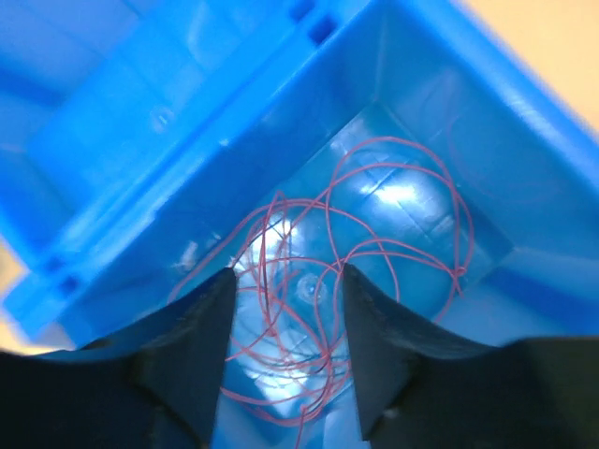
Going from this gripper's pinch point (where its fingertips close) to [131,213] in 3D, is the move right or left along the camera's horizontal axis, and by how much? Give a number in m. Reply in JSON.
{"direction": "left", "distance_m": 0.060}

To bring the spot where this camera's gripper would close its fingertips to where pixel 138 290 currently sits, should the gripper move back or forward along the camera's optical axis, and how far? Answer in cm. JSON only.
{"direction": "forward", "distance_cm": 4.6}

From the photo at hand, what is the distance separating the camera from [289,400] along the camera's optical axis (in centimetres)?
24.6

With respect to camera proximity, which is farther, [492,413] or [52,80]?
[52,80]

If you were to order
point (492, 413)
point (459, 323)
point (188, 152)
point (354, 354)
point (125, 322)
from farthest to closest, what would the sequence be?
point (125, 322) > point (459, 323) > point (188, 152) > point (354, 354) > point (492, 413)

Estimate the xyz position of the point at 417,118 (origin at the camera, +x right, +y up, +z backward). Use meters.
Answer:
(0.061, 0.057, -0.193)

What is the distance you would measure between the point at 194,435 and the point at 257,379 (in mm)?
167

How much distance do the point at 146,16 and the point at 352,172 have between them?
0.18 meters

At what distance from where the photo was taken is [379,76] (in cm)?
19.2

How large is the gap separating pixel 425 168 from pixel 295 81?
12.1 centimetres

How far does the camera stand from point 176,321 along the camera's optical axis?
89mm

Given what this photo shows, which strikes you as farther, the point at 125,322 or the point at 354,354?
the point at 125,322

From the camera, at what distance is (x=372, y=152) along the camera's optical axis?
23.0cm

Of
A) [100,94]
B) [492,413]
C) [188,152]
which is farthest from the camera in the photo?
[100,94]

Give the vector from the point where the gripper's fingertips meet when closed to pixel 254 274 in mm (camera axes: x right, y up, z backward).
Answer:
(-26, -12, -95)

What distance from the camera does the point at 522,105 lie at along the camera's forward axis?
0.391 feet

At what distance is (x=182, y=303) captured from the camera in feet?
0.34

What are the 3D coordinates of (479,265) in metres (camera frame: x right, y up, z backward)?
(0.108, -0.023, -0.224)

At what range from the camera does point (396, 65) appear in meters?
0.17

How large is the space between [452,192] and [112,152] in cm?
22.9

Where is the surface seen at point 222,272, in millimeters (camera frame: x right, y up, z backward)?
(-28, -16, -133)

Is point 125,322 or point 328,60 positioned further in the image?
point 125,322

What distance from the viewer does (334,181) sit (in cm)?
23.4

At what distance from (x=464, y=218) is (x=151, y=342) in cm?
20.0

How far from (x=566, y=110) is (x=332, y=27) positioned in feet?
0.27

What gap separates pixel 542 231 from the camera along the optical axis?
0.17 m

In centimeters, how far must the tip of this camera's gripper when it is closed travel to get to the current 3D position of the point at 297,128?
7.0
